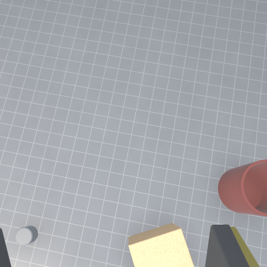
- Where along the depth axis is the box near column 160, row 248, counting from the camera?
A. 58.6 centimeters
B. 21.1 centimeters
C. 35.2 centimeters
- C. 35.2 centimeters
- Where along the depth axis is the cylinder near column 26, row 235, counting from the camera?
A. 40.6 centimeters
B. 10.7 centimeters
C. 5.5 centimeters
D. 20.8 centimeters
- A. 40.6 centimeters
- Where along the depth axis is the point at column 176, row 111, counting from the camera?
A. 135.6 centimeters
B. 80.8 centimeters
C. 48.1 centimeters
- C. 48.1 centimeters
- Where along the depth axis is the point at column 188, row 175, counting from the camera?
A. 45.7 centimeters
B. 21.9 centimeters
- A. 45.7 centimeters
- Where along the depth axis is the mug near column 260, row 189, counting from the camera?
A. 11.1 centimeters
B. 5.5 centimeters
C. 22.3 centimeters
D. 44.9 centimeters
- D. 44.9 centimeters
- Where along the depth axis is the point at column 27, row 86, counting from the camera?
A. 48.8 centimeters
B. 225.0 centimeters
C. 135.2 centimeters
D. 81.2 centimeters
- A. 48.8 centimeters
